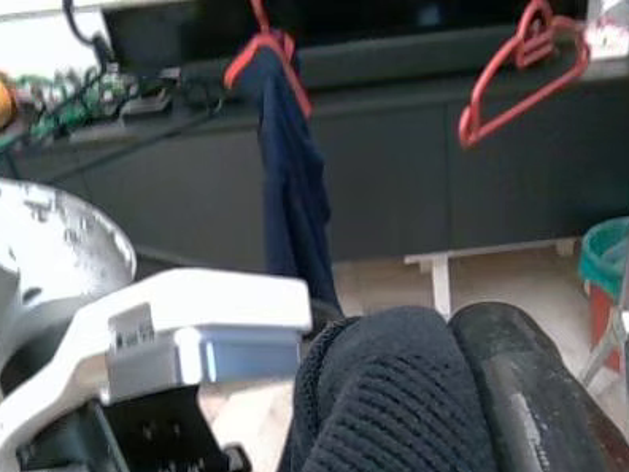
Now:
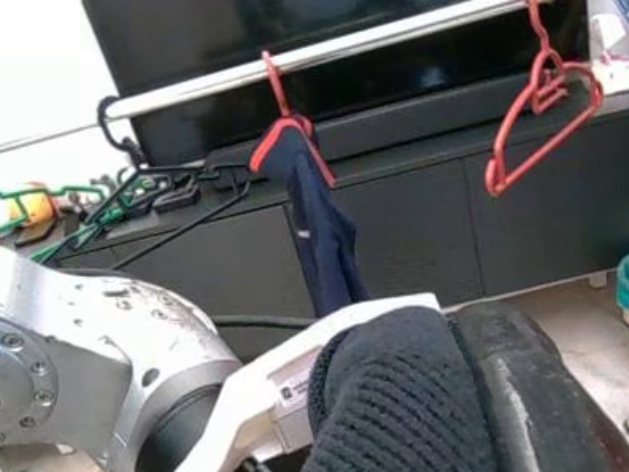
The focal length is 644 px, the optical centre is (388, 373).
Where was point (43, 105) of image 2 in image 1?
out of view
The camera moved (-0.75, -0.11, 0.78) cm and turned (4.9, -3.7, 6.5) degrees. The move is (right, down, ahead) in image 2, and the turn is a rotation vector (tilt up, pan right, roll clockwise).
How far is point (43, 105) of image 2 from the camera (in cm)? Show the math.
Same point in image 1: out of view, so can't triangulate
Estimated depth ≈ 134.0 cm
